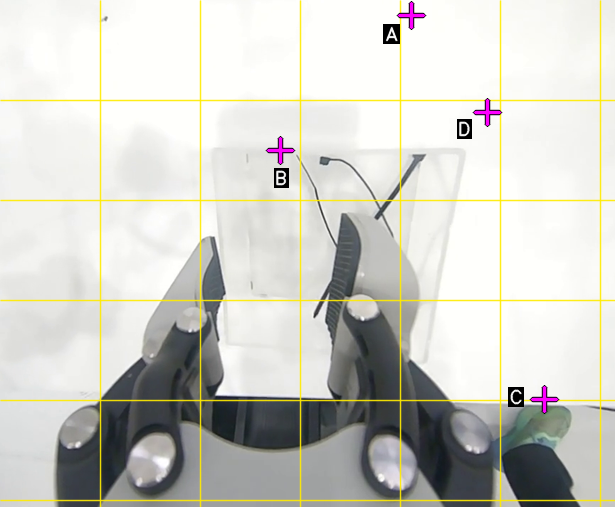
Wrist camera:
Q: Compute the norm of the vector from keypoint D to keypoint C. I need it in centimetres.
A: Close to 17.3 cm.
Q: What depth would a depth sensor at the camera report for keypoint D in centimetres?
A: Estimated at 15.0 cm.
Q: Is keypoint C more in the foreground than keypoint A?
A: no
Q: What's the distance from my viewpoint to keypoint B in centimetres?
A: Maybe 16.1 cm.
